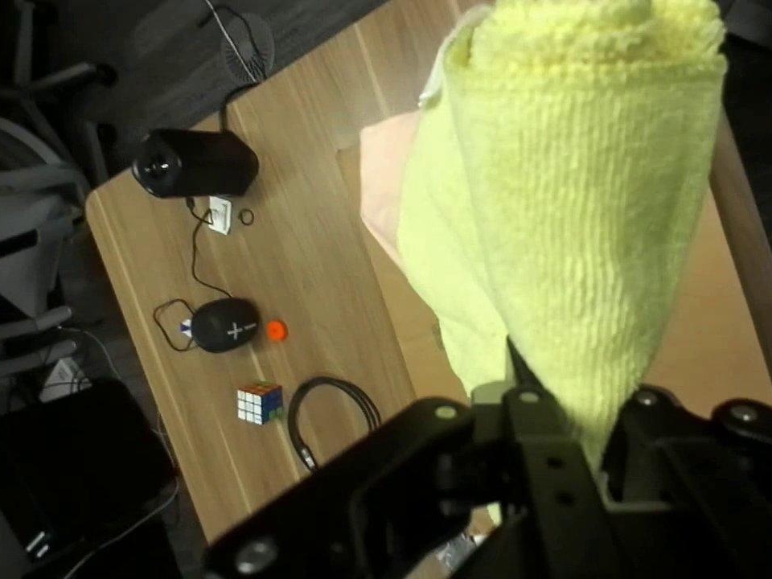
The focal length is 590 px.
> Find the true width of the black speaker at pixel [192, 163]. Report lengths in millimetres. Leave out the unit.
108
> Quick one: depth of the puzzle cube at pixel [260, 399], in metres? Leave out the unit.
1.089
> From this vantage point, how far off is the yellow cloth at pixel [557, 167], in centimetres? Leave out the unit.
11.6
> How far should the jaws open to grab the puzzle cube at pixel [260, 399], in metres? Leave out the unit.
0.081
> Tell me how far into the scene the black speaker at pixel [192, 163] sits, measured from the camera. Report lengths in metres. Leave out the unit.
0.936
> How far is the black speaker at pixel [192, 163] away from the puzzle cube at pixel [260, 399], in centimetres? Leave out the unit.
43.5
